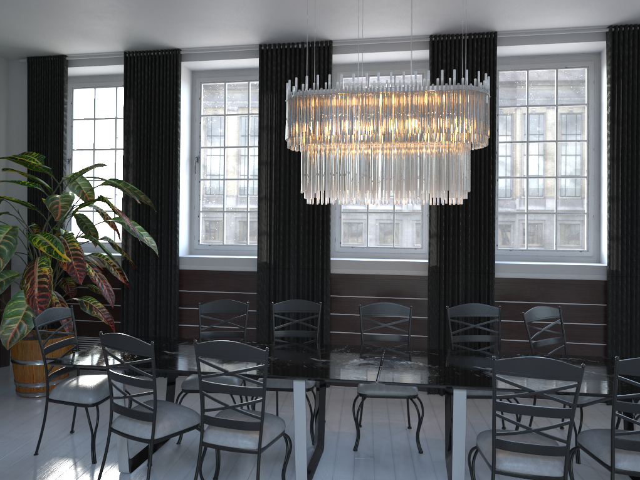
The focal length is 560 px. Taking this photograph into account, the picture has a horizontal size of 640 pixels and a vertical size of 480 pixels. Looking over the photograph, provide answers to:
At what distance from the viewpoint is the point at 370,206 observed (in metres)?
5.64

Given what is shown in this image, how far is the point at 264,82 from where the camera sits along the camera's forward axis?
535 cm

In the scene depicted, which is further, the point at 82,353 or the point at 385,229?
the point at 385,229

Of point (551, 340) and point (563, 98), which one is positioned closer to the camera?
point (551, 340)

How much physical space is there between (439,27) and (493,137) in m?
1.09

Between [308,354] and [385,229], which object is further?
[385,229]

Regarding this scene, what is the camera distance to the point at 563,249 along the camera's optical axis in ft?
17.4

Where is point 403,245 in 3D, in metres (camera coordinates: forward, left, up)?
(5.59, -0.84, -0.05)

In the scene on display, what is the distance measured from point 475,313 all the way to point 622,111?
226 cm

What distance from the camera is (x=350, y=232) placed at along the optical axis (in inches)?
224

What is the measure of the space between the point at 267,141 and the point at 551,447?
12.2ft

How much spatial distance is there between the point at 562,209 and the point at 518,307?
3.52 ft

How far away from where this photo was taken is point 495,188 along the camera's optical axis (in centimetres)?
499

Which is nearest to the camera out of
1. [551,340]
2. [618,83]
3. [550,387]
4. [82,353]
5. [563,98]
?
[550,387]

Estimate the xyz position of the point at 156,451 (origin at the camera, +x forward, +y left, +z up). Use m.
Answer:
(3.83, 1.11, -1.44)

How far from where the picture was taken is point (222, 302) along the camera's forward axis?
4.39 meters

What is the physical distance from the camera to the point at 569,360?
358 centimetres

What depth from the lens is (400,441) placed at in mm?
4047

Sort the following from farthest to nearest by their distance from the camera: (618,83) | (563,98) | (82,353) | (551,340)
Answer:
(563,98), (618,83), (551,340), (82,353)

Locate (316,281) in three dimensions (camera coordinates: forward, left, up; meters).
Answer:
(5.34, 0.03, -0.39)

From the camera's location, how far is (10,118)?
19.7 feet

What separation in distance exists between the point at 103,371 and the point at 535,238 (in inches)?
180

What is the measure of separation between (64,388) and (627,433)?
10.9ft
